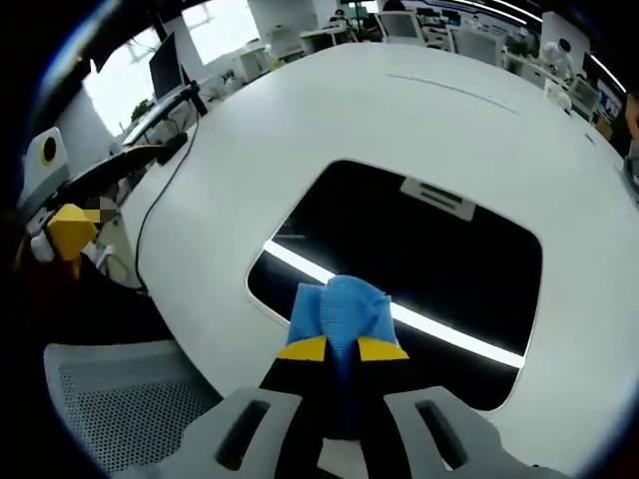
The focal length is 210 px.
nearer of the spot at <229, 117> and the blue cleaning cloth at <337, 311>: the blue cleaning cloth at <337, 311>
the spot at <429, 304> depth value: 128 mm
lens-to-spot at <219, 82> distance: 3025 mm
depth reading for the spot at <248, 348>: 139 mm
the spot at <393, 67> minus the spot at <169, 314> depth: 217 mm
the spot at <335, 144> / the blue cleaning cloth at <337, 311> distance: 198 mm
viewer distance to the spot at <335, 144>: 232 mm
